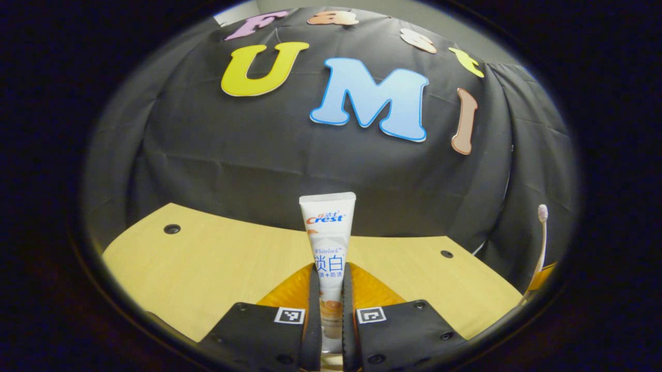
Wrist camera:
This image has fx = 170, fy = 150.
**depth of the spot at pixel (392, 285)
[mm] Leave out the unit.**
313

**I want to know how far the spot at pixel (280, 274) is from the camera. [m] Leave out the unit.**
0.297

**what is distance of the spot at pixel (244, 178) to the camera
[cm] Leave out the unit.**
51.8

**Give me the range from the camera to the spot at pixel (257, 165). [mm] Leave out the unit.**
513

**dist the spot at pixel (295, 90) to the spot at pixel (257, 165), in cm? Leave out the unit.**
32.0

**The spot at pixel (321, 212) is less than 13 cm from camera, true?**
yes

